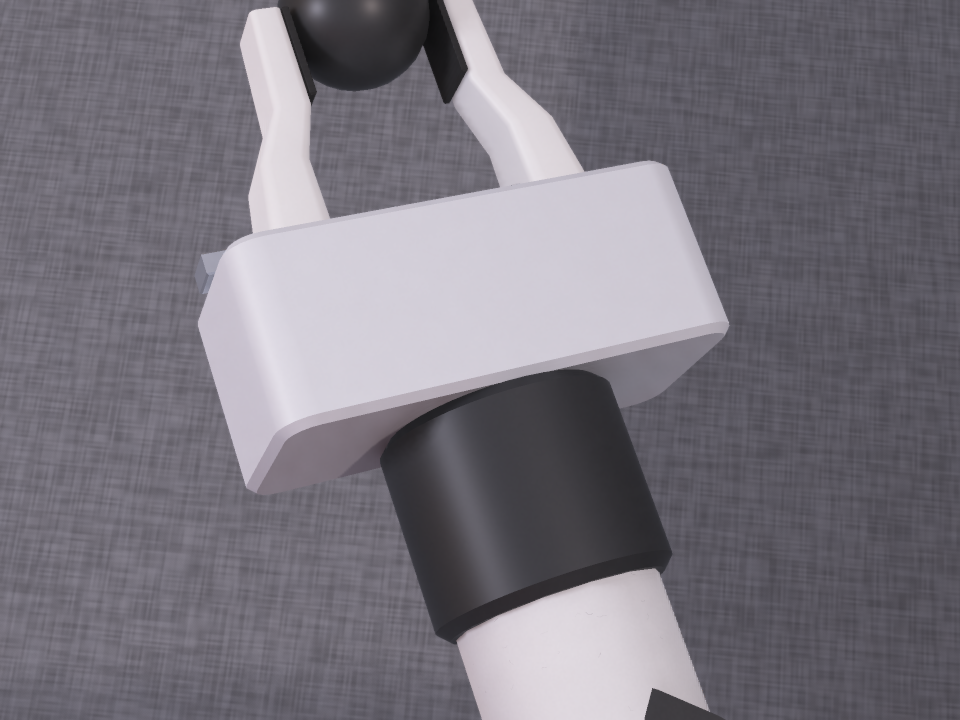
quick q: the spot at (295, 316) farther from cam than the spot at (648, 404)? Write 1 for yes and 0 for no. 0
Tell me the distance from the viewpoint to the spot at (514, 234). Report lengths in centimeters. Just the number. 40.7
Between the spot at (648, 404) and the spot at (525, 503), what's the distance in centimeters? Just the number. 99.2
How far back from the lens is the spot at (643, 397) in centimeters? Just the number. 45.8
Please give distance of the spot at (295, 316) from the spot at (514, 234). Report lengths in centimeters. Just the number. 6.0
